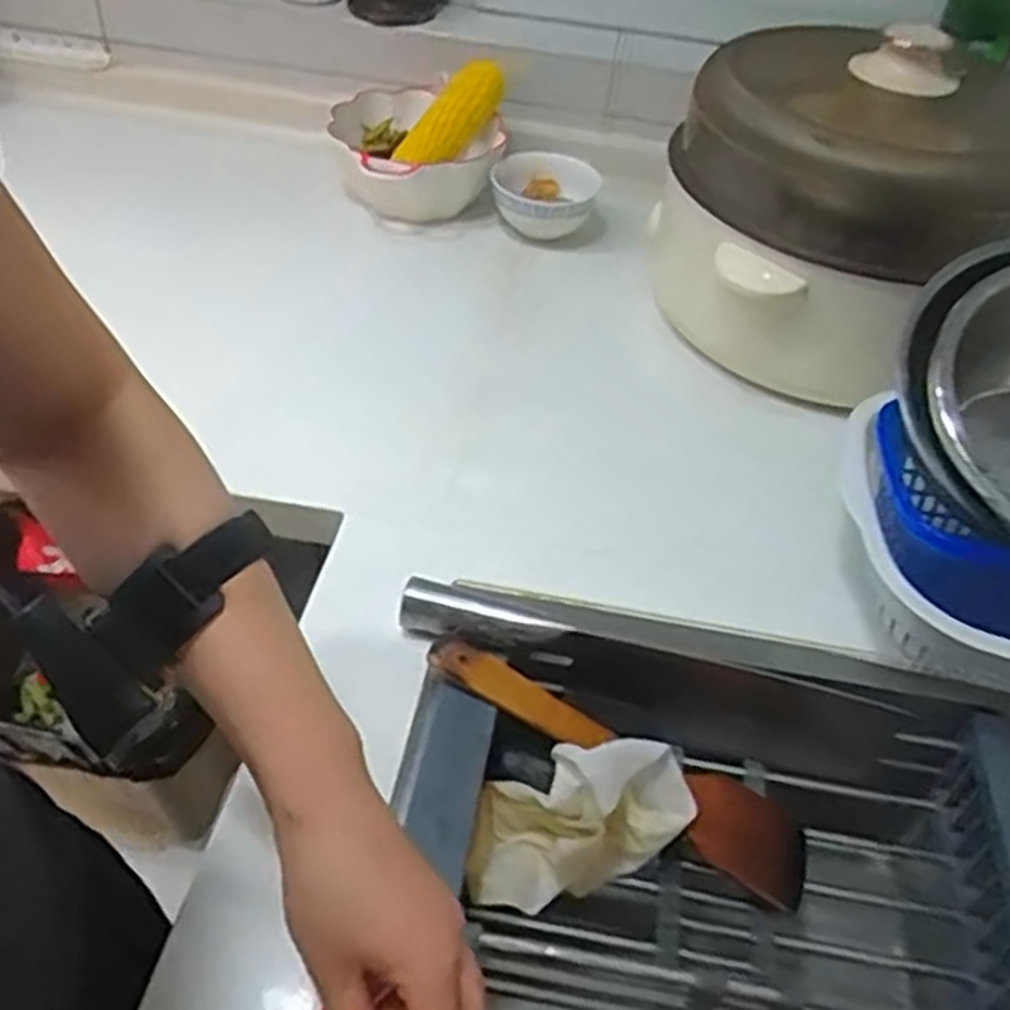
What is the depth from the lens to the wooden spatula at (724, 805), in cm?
55.7
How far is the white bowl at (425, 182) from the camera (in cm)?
92.0
